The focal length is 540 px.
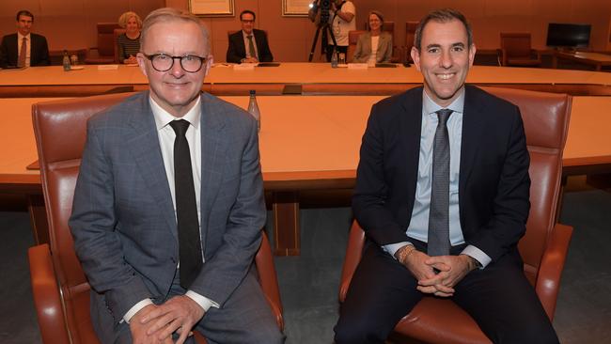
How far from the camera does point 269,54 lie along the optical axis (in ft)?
20.8

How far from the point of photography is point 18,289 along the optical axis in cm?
267

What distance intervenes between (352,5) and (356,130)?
5.31 m

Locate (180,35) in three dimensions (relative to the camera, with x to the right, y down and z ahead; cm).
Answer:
(-33, -36, 142)

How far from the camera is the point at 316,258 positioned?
3.00 metres

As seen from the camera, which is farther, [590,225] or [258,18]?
[258,18]

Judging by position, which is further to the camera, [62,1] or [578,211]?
[62,1]

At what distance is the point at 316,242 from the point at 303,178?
3.95 ft

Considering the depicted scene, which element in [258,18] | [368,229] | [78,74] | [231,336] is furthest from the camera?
[258,18]

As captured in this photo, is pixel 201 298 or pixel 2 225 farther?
pixel 2 225

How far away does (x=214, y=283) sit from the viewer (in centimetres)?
150

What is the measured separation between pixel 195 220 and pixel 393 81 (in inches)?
117

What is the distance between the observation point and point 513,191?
1.68 m

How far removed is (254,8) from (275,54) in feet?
2.60

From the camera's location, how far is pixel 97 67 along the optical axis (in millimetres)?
5266

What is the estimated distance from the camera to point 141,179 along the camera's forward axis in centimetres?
146

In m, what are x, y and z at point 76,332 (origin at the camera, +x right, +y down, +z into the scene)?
(-0.62, 0.43, 1.45)

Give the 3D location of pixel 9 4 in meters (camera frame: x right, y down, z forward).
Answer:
(-4.83, -2.74, 8.79)

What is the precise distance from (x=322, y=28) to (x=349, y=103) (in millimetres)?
4669

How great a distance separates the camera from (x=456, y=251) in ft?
5.71

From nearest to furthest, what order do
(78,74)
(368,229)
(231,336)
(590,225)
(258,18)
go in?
(231,336) < (368,229) < (590,225) < (78,74) < (258,18)

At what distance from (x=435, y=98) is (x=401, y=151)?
0.21 meters

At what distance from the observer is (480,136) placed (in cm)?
168
